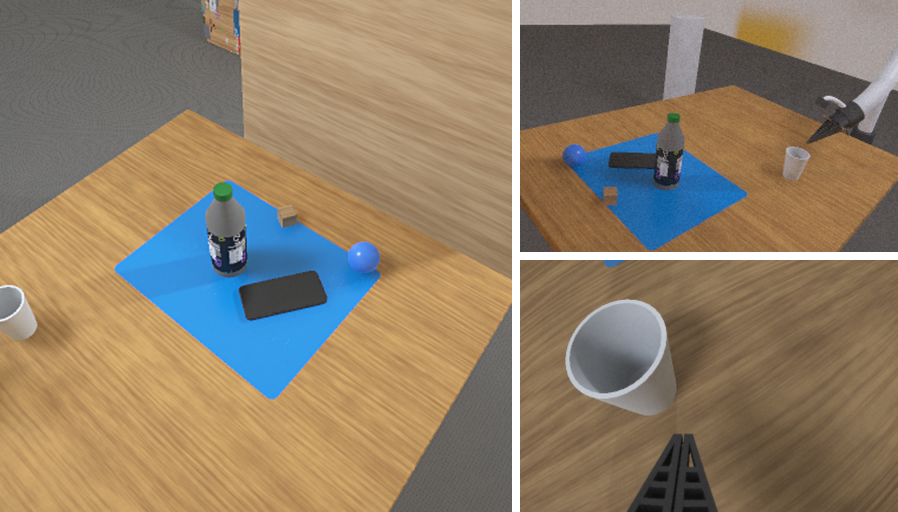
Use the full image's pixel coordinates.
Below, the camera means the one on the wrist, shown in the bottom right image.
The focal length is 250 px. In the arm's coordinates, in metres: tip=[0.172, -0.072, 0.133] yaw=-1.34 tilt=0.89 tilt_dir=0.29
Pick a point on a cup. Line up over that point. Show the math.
Cup: at (623, 358)
Going straight down, the gripper lands at: (702, 452)
Offset right in the picture ≈ -0.063 m
Offset up in the picture ≈ 0.071 m
Picture right, in the arm's axes = (cos(yaw), sin(yaw)) = (cos(-1.34), sin(-1.34)) = (0.229, -0.973)
Picture up, in the arm's axes = (-sin(yaw), cos(yaw)) = (0.973, 0.229)
Move = offset right × picture right + offset up × picture up = -0.063 × (0.229, -0.973) + 0.071 × (0.973, 0.229) = (0.055, 0.078) m
Goal = tip + move = (0.172, -0.072) + (0.055, 0.078) = (0.227, 0.006) m
Length of the move = √(0.055² + 0.078²) = 0.095 m
Already lined up (within 0.02 m)? 0.095 ≥ 0.02, so no
